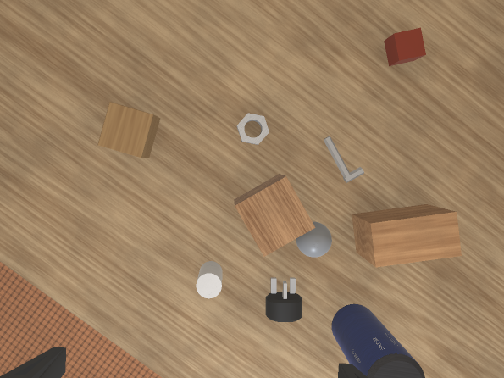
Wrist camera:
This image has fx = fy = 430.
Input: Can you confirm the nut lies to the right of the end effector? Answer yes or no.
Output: yes
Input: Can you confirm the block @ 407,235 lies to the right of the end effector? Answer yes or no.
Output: yes
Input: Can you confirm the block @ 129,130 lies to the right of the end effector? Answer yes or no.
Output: no
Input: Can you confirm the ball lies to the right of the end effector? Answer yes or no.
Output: yes
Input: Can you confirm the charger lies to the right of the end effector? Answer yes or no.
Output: yes
